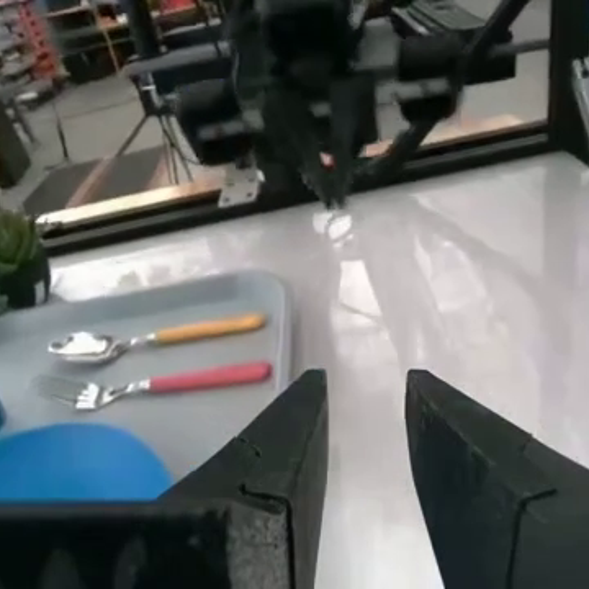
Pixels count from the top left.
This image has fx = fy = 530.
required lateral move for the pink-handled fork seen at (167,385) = Left.
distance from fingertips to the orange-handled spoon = 15.5 in.
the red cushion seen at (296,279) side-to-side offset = Not found.
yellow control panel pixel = No yellow control panel in view.
